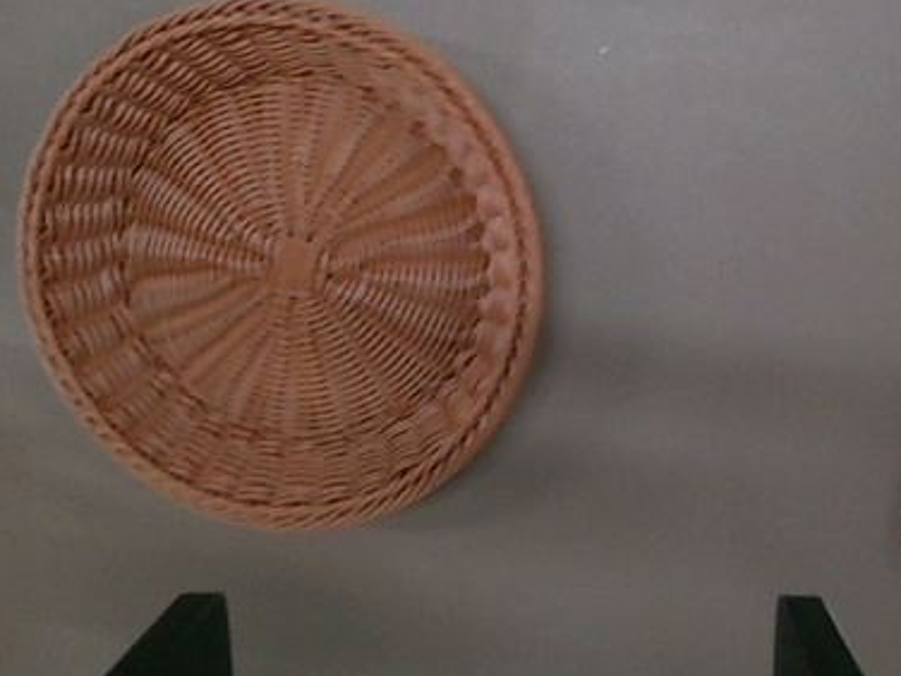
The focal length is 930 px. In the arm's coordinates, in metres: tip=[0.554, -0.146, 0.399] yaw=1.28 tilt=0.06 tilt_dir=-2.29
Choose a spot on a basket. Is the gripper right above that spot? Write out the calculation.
Basket: at (281, 238)
Where the gripper would land: (589, 306)
Error right in the picture ~ -0.177 m
Error up in the picture ~ 0.042 m
Picture right, in the arm's axes = (cos(yaw), sin(yaw)) = (cos(1.28), sin(1.28)) = (0.287, 0.958)
Picture up, in the arm's axes = (-sin(yaw), cos(yaw)) = (-0.958, 0.287)
Move = error right * picture right + error up * picture up = -0.177 * (0.287, 0.958) + 0.042 * (-0.958, 0.287) = (-0.091, -0.158) m
Goal = tip + move = (0.554, -0.146) + (-0.091, -0.158) = (0.463, -0.304) m
Length of the move = sqrt((-0.091)**2 + (-0.158)**2) = 0.182 m
Lined up (within 0.02 m)? 0.182 >= 0.02, so no
